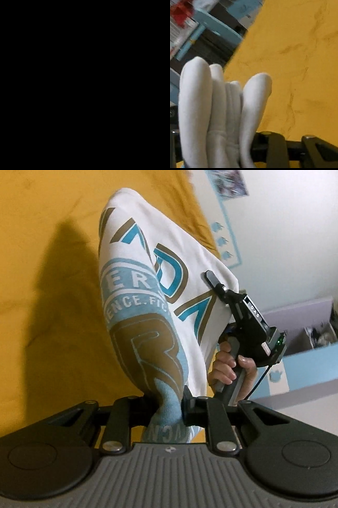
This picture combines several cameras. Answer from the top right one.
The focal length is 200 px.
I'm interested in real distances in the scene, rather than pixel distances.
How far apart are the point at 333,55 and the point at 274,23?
0.404 metres

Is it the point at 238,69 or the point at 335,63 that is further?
the point at 238,69

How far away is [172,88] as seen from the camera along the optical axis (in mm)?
2424

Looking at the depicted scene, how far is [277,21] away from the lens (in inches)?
30.08

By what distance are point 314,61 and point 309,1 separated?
1.118 feet

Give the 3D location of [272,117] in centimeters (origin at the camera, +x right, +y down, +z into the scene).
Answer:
(4.2, 7.5, 44.0)

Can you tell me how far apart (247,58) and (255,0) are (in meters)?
1.129

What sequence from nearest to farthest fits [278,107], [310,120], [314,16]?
[310,120] → [278,107] → [314,16]

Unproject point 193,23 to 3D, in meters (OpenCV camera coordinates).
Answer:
(-0.647, -0.664, 2.037)

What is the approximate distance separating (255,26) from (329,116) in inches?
26.47

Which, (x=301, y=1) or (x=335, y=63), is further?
(x=301, y=1)

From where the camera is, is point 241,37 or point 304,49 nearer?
point 304,49

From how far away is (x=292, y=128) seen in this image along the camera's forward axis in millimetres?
381

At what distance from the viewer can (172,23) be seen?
257.9 cm

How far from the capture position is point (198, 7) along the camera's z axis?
6.784 feet

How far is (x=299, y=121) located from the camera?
15.01 inches

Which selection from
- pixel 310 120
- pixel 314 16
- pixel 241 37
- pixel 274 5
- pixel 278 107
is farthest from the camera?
pixel 241 37

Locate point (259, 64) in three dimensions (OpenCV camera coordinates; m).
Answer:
(0.018, -0.063, 0.647)

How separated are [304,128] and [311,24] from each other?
0.354 m

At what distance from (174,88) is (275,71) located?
2.177 m

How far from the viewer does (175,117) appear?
1.885 metres

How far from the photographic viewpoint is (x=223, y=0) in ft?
6.129

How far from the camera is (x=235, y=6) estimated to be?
6.121ft
